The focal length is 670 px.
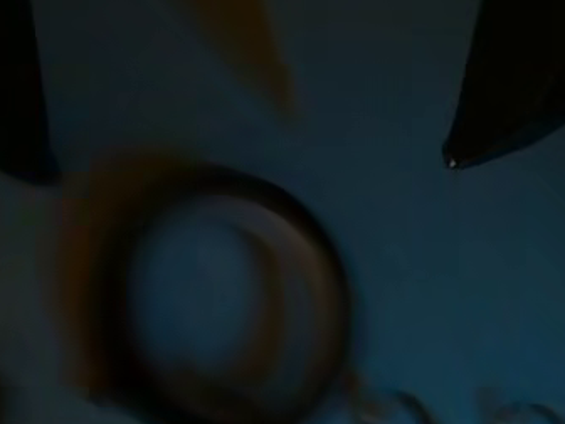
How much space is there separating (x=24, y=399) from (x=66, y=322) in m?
0.01

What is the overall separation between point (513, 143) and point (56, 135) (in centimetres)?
6.9

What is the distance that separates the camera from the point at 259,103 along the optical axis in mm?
124

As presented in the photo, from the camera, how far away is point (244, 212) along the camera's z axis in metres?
0.12

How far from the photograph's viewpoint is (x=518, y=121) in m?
0.10

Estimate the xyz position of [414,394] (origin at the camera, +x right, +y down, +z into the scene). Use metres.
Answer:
(0.025, 0.035, 0.130)

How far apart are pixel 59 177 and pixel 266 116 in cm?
4.2

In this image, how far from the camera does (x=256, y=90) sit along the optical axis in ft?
0.41

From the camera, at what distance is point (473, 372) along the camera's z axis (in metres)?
0.14

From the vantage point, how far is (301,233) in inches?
4.75

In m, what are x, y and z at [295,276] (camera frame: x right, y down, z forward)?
(0.002, 0.012, 0.120)

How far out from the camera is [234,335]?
11.2 centimetres

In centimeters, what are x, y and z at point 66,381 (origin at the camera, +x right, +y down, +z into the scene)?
(-3.1, 2.4, 9.2)

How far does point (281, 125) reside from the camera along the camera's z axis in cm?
12.5

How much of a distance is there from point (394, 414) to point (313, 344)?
0.073ft

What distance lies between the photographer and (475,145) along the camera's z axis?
0.11 metres

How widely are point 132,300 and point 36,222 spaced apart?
0.02m

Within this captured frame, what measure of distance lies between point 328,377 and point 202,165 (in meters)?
0.04
